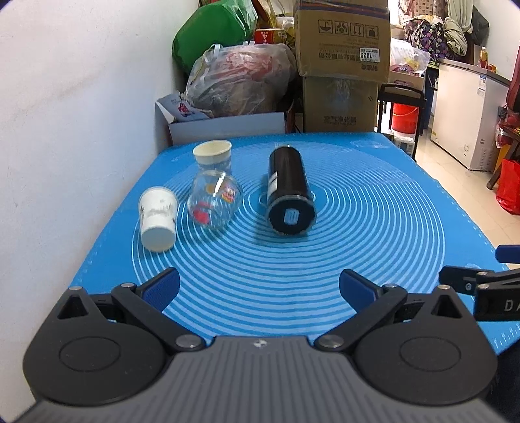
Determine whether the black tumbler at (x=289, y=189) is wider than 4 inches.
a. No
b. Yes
a
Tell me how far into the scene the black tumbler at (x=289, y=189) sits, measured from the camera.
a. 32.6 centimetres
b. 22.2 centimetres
a
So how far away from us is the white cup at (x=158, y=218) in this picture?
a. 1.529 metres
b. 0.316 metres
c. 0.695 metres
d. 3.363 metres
b
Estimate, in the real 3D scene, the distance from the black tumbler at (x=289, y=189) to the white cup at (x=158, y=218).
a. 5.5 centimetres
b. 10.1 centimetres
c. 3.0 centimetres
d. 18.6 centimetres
d
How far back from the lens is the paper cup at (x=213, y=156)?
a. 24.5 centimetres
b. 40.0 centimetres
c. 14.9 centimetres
b
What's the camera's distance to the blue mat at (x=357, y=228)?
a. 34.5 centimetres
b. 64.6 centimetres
a
